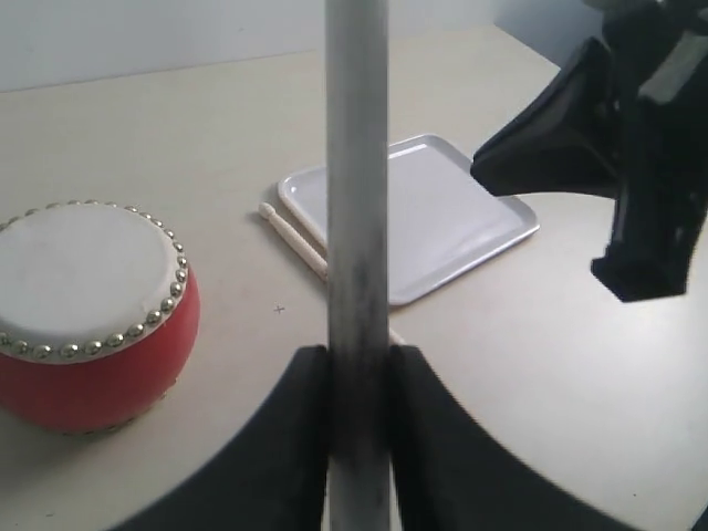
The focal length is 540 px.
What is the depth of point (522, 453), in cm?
41.8
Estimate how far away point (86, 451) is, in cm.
35.2
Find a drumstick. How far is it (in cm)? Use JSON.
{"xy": [299, 243], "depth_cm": 51.7}
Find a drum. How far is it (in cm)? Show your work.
Location: (100, 295)
Endpoints: (100, 204), (100, 429)
Size in the image = 429 − 204 = 225 px
True size ≈ 14.2 cm
Depth = focal length × true size ÷ size in the image = 540 × 14.2 ÷ 225 = 34.1 cm
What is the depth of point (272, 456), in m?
0.075
